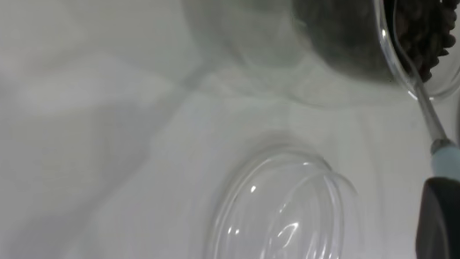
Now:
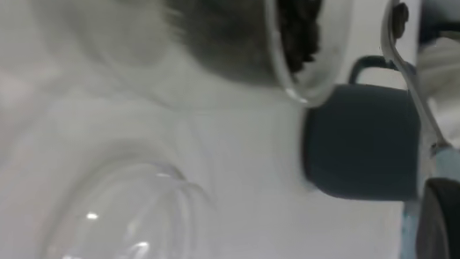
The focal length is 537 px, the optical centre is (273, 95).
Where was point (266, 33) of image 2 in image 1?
[381, 38]
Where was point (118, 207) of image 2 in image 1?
[268, 191]
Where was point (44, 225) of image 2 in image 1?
[206, 205]
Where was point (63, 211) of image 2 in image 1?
[221, 194]
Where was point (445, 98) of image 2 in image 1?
out of view
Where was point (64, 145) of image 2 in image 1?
[219, 139]
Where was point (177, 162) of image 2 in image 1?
[321, 151]
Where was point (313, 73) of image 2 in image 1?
[441, 68]
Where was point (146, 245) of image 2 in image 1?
[297, 224]
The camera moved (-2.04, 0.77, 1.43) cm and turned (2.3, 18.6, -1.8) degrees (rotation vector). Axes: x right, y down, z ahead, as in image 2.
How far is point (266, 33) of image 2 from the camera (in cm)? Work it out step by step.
Same point in image 1: (381, 38)
Lens distortion: small
Without the rotation = (381, 38) rotated by (-2.3, -18.6, 1.8) degrees = (206, 61)
Disparity in x = 206 − 266 = -60 px
Pixels from centre = 206 − 273 = -67 px
Depth = (focal length × move right − pixels from centre × move ahead) / disparity = (537 × (-2.04) − (-67) × 1.43) / (-60) = (-1095.48 − (-95.81)) / (-60) = -999.67 / (-60) = 16.7 cm
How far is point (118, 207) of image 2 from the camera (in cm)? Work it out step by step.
Same point in image 1: (268, 191)
Lens distortion: small
Without the rotation = (268, 191) rotated by (-2.3, -18.6, 1.8) degrees = (82, 217)
Disparity in x = 82 − 118 = -36 px
Pixels from centre = 82 − 273 = -191 px
Depth = (focal length × move right − pixels from centre × move ahead) / disparity = (537 × (-2.04) − (-191) × 1.43) / (-36) = (-1095.48 − (-273.13)) / (-36) = -822.35 / (-36) = 22.8 cm
